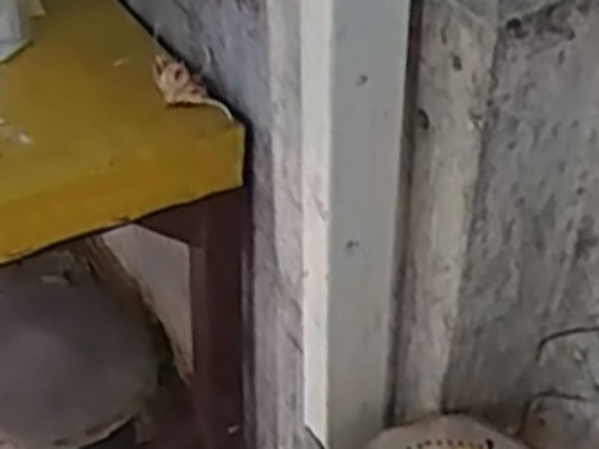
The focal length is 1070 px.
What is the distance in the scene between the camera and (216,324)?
4.761 feet

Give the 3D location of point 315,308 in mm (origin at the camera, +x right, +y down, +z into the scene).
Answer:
(12, 63, 808)

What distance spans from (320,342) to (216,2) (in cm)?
51.1

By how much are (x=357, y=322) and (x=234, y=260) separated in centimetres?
53.7

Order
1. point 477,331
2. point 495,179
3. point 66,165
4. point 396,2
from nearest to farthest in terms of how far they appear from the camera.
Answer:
point 396,2
point 495,179
point 477,331
point 66,165

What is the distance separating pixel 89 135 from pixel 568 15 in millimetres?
651

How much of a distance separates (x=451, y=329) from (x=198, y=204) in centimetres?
50.1

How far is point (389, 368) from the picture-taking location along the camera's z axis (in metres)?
0.88

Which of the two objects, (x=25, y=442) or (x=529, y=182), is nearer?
(x=529, y=182)

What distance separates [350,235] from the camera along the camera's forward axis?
30.11 inches

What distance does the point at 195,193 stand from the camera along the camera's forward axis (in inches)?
48.41

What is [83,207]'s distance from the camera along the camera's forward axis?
3.841 feet

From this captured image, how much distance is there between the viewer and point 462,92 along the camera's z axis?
0.69 meters

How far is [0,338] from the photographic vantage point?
4.416ft

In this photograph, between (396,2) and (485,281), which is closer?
(396,2)

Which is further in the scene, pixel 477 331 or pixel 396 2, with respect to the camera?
pixel 477 331

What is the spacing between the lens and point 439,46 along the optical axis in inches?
26.98

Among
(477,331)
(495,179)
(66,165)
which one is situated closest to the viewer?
(495,179)

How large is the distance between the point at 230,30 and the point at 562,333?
54.0 cm

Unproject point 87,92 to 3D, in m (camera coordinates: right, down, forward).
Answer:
(-0.244, -0.152, 1.225)

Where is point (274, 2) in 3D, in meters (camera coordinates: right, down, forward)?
(-0.020, -0.173, 0.844)

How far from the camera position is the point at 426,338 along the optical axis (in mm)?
840

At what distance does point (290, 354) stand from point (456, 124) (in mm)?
458
